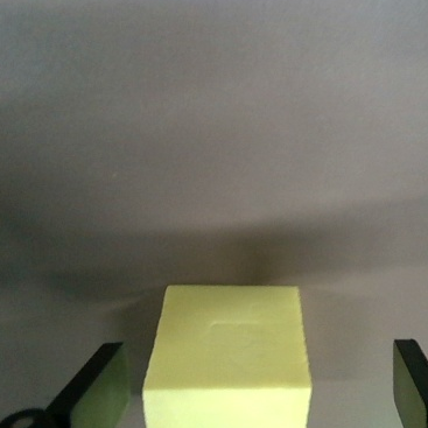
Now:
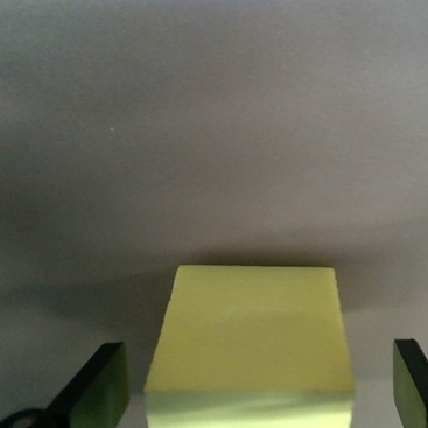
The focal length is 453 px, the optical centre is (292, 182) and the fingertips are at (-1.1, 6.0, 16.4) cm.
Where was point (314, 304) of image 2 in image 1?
[280, 317]
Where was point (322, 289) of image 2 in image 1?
[287, 304]
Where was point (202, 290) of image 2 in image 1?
[188, 306]
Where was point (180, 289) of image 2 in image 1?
[169, 306]
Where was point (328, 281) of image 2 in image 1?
[292, 297]
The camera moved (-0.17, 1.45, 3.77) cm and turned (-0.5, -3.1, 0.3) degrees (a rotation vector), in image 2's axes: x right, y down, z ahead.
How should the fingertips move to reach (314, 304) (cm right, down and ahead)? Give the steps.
In image 1: (280, 317)
Lens distortion: small, but the parallax is too slight for a reliable depth
Depth by eye ≈ 15.9 cm
Right of the camera = (x − centre x) × depth ÷ focal length = (314 − 292) × 15.9 ÷ 453 = 0.8 cm
Down from the camera = (y − centre y) × depth ÷ focal length = (304 − 182) × 15.9 ÷ 453 = 4.3 cm
From the fingertips = (right, down, depth) − fingertips = (0.8, 4.3, 15.9) − (-1.1, 6.0, 16.4) = (1.9, -1.7, -0.5) cm
Between the fingers? maybe
